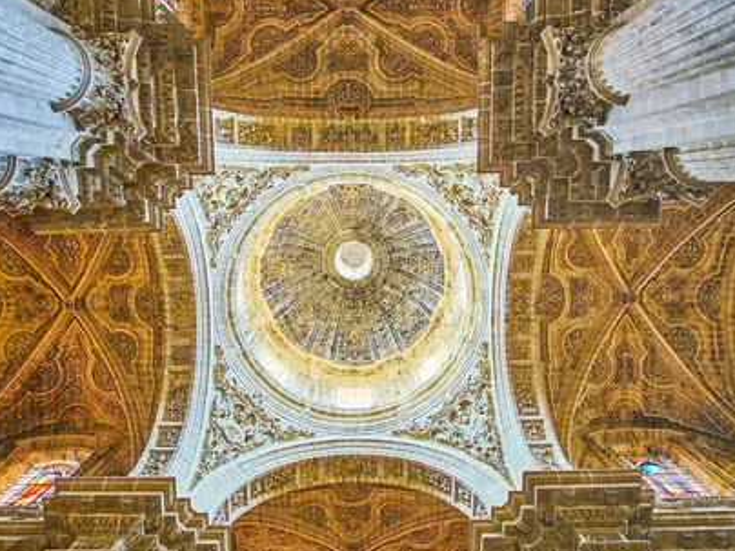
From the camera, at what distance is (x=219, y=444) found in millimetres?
13747

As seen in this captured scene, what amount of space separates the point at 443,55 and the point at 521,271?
629 cm

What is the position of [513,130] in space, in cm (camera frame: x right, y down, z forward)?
(269, -267, 1030)

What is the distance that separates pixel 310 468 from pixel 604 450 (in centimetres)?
779

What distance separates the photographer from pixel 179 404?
14188 millimetres

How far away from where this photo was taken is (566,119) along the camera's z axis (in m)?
8.68

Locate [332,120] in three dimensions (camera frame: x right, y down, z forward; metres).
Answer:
(-1.02, -4.42, 15.99)

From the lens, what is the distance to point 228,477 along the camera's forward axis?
1317 centimetres

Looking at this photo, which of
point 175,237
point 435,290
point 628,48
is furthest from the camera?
point 435,290

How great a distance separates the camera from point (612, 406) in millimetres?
15486

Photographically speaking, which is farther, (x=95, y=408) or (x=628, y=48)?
(x=95, y=408)

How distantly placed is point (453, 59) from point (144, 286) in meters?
10.4

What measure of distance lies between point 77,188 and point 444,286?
492 inches

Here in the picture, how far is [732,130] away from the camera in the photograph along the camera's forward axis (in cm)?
584

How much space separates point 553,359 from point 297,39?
444 inches

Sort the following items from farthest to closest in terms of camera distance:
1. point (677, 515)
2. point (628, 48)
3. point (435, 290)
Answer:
point (435, 290)
point (677, 515)
point (628, 48)

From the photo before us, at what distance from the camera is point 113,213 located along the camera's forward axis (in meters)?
10.5

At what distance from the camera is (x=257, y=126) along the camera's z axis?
50.6ft

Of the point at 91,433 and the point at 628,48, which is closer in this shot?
the point at 628,48

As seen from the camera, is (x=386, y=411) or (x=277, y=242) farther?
(x=277, y=242)

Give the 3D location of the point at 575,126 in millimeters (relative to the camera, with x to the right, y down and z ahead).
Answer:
(3165, -2264, 8510)

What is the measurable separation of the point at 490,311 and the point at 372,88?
7135mm

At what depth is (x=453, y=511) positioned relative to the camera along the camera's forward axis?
15.1m
